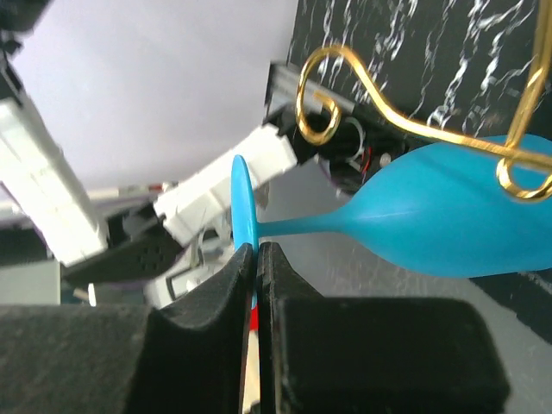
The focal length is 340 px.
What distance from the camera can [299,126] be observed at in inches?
17.00

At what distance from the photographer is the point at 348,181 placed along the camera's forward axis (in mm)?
578

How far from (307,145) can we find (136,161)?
16.61 inches

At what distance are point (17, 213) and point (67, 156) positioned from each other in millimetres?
139

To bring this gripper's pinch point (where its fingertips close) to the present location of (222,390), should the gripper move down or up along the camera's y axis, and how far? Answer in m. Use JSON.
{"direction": "down", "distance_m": 0.023}

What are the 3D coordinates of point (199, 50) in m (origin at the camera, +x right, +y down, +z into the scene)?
(-0.149, -0.309, 0.653)

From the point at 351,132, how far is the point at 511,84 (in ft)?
0.692

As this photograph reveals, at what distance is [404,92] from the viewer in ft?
1.484

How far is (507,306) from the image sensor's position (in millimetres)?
371

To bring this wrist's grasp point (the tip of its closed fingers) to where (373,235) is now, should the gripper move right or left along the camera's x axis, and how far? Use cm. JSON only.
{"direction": "right", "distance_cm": 5.6}

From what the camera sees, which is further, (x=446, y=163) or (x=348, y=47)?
(x=348, y=47)

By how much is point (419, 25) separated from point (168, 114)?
487mm

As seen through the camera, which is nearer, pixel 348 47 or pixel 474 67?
pixel 474 67

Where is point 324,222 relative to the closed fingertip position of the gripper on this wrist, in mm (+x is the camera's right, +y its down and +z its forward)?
(33, -10, 26)

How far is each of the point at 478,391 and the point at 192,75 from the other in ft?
2.388

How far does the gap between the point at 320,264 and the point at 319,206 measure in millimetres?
121

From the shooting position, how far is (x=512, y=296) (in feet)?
1.193

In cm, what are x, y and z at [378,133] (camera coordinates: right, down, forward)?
(14.9, -11.3, 49.8)

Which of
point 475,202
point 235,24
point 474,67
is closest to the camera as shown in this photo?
point 475,202

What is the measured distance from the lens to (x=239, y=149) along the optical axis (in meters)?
0.457

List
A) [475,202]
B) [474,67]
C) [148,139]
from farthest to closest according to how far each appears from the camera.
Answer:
[148,139] > [474,67] > [475,202]

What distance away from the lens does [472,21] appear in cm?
36.2

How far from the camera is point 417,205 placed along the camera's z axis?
0.526 feet

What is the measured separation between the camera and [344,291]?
0.634m

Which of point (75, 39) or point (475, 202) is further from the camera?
point (75, 39)

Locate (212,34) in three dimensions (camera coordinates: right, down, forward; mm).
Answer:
(-123, -337, 647)

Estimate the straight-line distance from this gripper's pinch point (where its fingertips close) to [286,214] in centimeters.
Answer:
63.6
